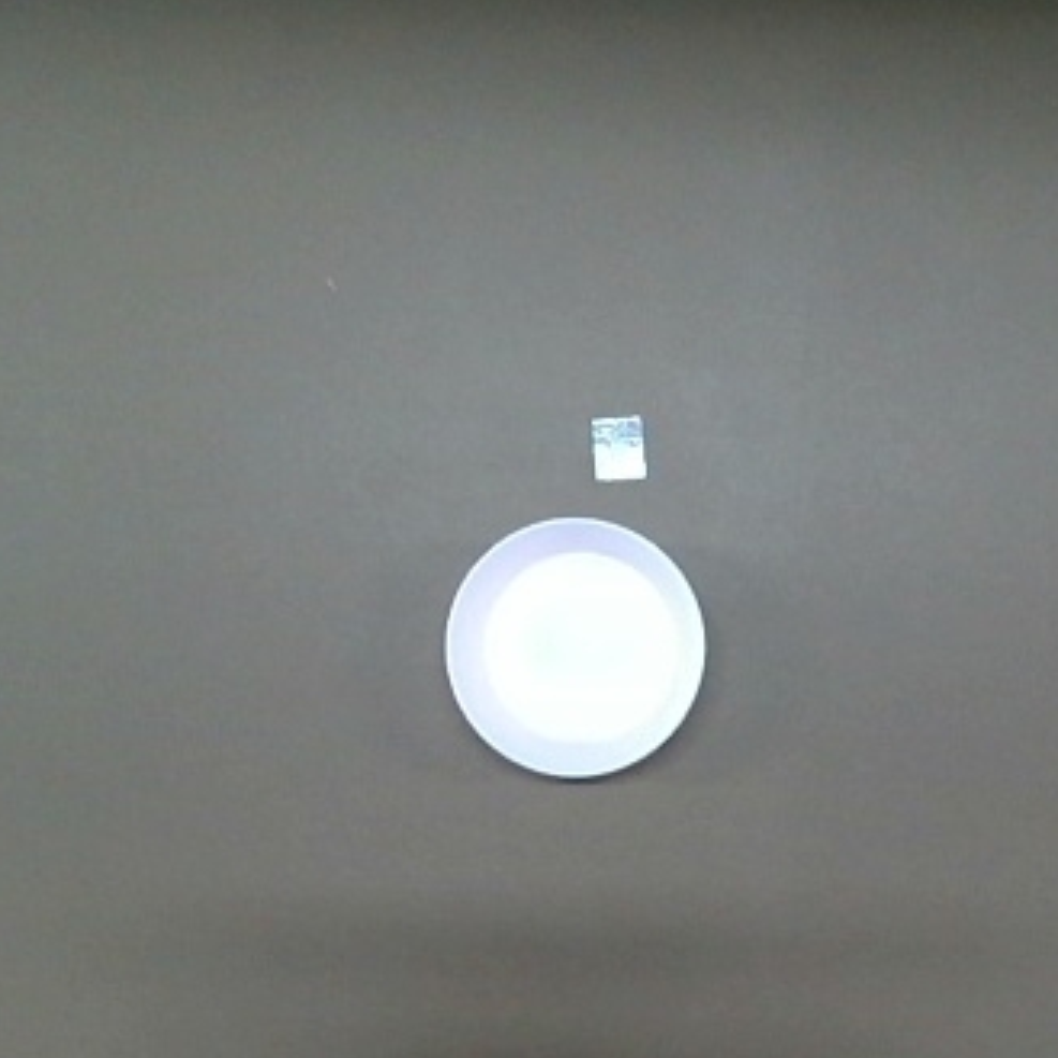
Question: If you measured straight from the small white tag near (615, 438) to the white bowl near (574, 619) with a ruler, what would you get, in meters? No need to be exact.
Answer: roughly 0.09 meters

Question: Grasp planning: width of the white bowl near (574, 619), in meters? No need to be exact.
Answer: roughly 0.12 meters

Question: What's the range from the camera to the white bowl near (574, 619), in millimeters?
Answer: roughly 615 millimeters

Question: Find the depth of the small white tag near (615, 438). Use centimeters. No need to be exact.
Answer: roughly 61 centimeters

